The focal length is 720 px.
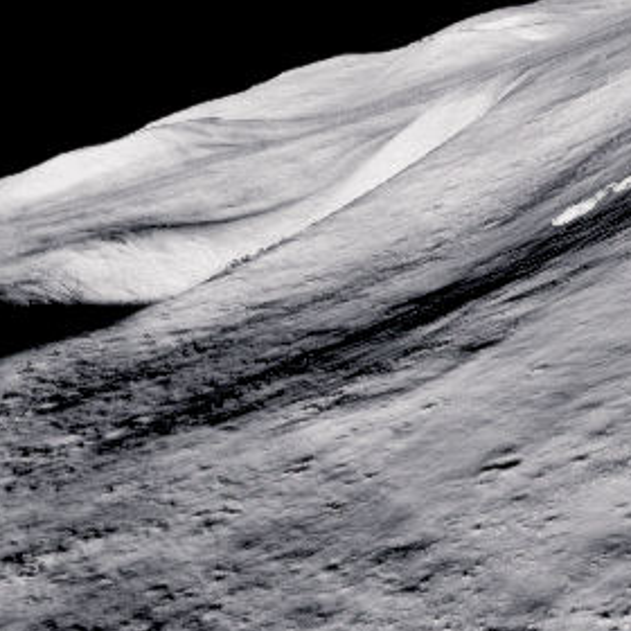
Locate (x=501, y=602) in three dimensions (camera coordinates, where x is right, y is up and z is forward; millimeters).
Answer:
(2630, -4065, 9541)

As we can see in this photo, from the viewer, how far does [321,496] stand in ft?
51.6

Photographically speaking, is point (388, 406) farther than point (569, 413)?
Yes

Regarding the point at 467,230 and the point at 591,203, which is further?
the point at 467,230

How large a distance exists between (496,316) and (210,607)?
38.5 ft

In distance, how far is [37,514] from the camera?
24557 millimetres

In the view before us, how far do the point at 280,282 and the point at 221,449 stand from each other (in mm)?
31023

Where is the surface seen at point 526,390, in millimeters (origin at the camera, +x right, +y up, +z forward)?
(4561, -1636, 14914)

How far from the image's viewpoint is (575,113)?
172ft

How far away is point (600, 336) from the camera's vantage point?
600 inches

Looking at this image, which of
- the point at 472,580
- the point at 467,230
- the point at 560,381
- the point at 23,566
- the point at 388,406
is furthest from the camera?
the point at 467,230

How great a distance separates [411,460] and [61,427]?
85.0 feet

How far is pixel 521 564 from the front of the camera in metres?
10.0

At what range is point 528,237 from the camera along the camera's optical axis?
31145 mm

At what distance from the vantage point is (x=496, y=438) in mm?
13767

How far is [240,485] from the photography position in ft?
62.2

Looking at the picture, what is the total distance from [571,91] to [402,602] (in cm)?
5677

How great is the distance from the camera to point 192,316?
5292cm

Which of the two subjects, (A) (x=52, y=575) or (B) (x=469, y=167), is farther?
(B) (x=469, y=167)

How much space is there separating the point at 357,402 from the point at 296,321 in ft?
69.8

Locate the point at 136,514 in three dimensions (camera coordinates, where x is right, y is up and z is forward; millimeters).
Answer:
(-4848, -5630, 20560)

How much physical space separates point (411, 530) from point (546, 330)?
7329 millimetres

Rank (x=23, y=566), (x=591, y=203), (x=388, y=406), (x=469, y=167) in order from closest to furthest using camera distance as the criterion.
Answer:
(x=388, y=406) < (x=23, y=566) < (x=591, y=203) < (x=469, y=167)
